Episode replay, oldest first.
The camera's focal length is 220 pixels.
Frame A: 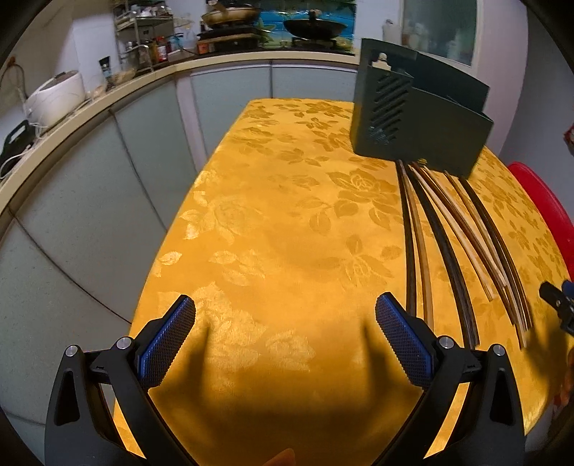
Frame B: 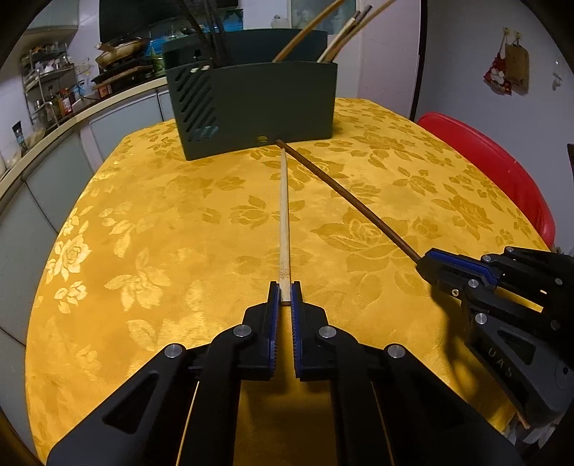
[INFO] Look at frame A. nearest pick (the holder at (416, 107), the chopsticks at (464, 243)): chopsticks
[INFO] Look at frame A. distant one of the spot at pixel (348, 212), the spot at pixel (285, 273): spot at pixel (348, 212)
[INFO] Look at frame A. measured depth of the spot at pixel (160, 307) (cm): 13.9
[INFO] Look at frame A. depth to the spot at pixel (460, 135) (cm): 21.5
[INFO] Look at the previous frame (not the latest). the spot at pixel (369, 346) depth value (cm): 12.5
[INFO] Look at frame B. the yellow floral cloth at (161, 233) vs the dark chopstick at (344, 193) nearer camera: yellow floral cloth
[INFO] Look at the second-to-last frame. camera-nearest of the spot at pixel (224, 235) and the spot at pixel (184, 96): spot at pixel (224, 235)
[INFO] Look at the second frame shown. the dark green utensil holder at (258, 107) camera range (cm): 23.5
